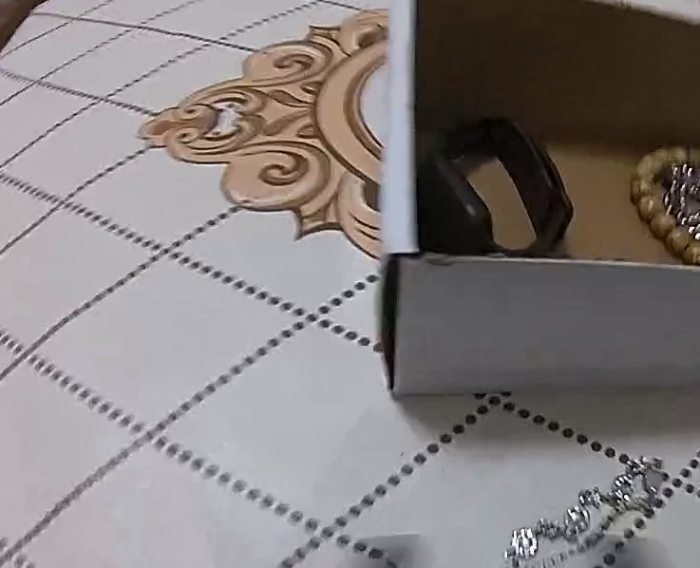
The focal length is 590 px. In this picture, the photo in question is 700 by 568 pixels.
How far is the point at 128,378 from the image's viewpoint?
0.586 ft

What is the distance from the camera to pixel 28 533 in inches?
5.99

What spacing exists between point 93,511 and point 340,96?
0.19 meters

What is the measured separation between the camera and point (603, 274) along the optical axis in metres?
0.11

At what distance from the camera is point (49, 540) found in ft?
0.49

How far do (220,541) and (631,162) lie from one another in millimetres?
209

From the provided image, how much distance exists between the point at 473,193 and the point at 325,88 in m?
0.12

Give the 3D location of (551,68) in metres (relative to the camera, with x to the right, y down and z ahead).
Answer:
(0.070, -0.084, 0.201)

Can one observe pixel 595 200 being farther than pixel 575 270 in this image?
Yes

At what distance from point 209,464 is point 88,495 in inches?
1.64

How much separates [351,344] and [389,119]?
74 millimetres

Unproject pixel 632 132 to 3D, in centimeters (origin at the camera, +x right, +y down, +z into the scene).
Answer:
(11.3, -6.8, 22.0)

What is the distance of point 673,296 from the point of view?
118mm

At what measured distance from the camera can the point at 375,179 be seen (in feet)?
0.72

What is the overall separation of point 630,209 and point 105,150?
221mm

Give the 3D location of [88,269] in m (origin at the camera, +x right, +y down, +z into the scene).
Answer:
(-0.099, -0.009, 0.205)

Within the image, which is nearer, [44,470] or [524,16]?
[44,470]

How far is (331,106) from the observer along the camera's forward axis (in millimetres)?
245

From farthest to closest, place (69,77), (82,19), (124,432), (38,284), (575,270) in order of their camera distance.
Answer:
1. (82,19)
2. (69,77)
3. (38,284)
4. (124,432)
5. (575,270)

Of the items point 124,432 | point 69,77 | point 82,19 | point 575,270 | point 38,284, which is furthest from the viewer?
point 82,19

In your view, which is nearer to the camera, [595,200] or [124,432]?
[124,432]

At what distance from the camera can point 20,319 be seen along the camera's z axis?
0.20 meters

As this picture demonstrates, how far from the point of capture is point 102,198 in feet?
0.73
